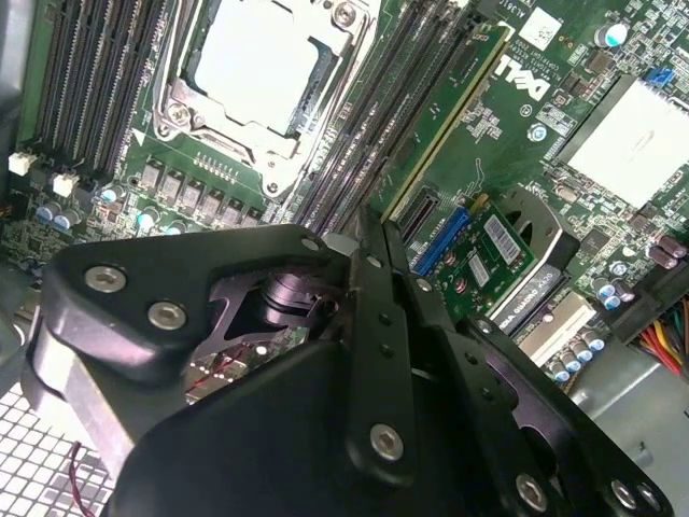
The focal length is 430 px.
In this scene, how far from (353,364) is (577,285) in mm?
194

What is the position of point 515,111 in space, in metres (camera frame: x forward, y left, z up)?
(0.187, -0.076, 0.063)

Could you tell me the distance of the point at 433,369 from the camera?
0.099 meters

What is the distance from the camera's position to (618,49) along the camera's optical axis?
0.567 feet

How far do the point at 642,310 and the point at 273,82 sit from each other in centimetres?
20.9

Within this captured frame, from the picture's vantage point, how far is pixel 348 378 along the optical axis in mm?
75

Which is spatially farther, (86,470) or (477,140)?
(86,470)

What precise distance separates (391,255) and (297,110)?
84 mm

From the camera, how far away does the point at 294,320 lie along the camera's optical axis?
114 millimetres

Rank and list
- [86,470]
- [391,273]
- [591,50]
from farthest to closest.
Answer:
[86,470]
[591,50]
[391,273]

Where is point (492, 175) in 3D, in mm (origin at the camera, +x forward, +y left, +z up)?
(200, -70, 38)

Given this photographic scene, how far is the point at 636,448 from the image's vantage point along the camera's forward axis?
20.6 centimetres

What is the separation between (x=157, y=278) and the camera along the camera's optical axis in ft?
0.260

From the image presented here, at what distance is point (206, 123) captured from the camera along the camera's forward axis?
0.189 m

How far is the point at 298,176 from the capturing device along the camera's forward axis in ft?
0.667

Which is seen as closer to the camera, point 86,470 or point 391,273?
point 391,273

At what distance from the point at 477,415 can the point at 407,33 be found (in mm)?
152

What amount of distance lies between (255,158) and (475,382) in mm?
147

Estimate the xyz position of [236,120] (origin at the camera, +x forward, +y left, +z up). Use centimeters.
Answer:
(18.8, 4.7, 6.0)

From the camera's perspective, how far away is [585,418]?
0.101 metres

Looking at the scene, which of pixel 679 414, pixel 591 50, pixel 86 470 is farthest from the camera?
pixel 86 470

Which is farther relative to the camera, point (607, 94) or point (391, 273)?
point (607, 94)

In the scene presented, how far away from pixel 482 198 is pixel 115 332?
0.550ft
